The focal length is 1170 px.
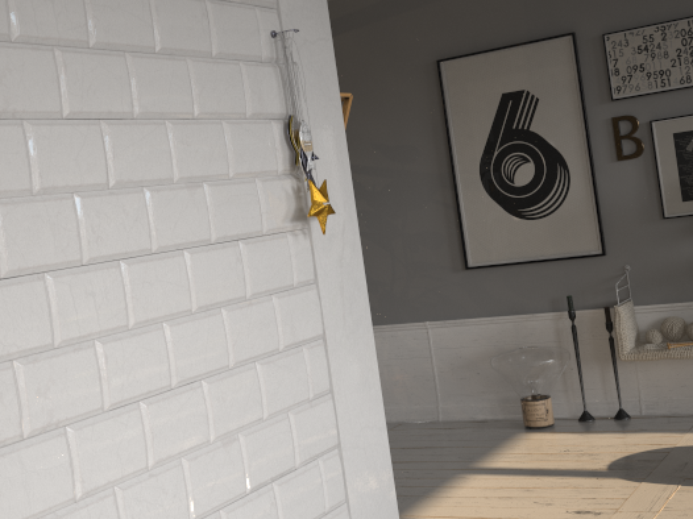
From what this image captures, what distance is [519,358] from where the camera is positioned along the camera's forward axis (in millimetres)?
6401

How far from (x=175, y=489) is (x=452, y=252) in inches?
200

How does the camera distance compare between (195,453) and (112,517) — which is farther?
(195,453)

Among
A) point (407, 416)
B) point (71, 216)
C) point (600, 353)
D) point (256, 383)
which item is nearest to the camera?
point (71, 216)

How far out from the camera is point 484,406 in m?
6.98

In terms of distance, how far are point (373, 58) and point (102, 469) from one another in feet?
18.0

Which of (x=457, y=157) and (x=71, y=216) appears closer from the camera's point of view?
(x=71, y=216)

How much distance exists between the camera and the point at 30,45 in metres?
1.79

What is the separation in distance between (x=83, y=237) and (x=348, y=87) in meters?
5.43

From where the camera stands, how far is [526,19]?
6642 mm

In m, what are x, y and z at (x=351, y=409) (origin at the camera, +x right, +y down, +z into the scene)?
(0.01, 0.33, 2.62)

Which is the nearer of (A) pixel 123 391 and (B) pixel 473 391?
(A) pixel 123 391

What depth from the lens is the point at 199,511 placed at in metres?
2.07

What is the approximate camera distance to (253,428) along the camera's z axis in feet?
7.41

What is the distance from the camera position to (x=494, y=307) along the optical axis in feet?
22.7

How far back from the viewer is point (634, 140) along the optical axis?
21.1ft

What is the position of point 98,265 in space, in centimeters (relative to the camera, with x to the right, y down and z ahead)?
(-41, 1, 189)

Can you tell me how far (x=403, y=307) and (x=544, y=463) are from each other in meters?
1.69

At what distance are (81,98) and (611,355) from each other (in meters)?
5.06

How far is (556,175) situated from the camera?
21.8 feet

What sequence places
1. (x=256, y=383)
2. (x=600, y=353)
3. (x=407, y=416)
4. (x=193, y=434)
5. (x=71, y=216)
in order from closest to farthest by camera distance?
(x=71, y=216), (x=193, y=434), (x=256, y=383), (x=600, y=353), (x=407, y=416)

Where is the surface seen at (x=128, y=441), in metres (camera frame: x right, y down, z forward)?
(-0.36, 0.30, 1.91)

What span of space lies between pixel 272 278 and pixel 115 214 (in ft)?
1.66
